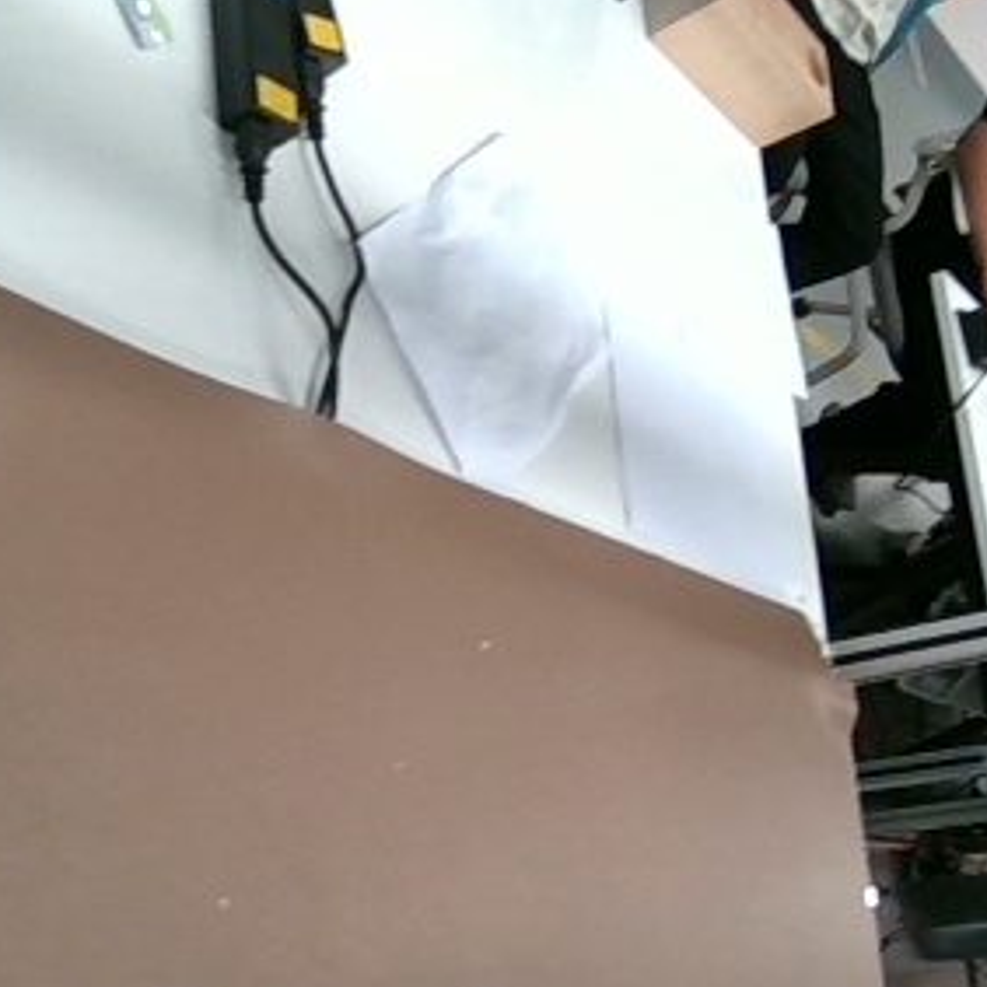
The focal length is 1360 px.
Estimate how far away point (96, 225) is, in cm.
72.0
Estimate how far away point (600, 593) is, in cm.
101.9
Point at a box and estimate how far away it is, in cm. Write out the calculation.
Position in the image: (722, 19)
Edges: (686, 75), (786, 4)
Size in the image = sqrt((786 - 686)^2 + (75 - 4)^2) = 123 px
Actual size ≈ 12.2 cm
Distance = focal length * actual size / size in the image = 1360 * 12.2 / 123 = 134.9 cm
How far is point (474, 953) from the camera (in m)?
0.81
